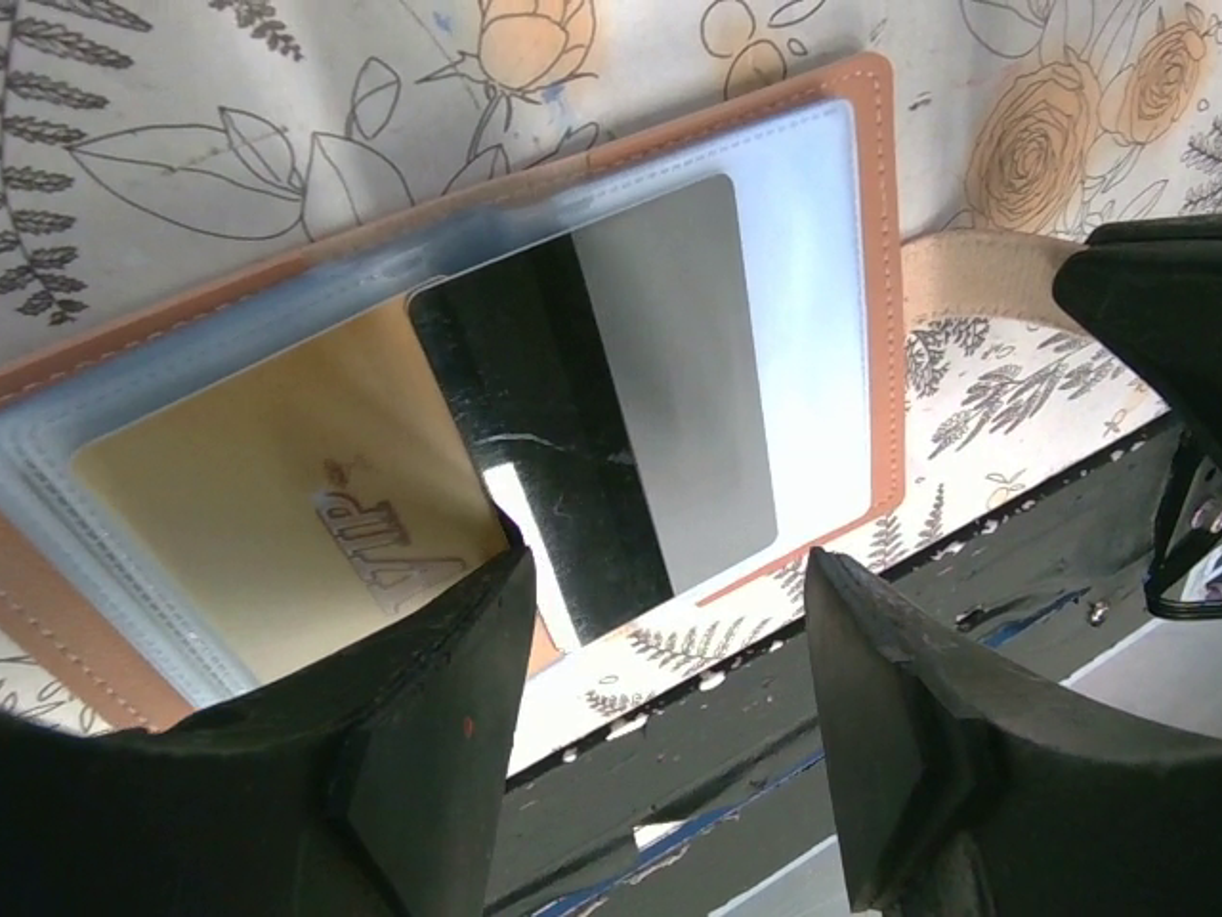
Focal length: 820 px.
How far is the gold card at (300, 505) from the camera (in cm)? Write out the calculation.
Real size ≈ 4.6 cm
Edges: (165, 570), (454, 432)
Size in the image = sqrt((454 - 165)^2 + (570 - 432)^2) = 320 px
Depth = focal length * real size / size in the image = 820 * 4.6 / 320 = 11.8 cm
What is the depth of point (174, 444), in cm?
11.0
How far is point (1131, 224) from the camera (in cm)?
15.6
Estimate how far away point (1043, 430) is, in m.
0.24
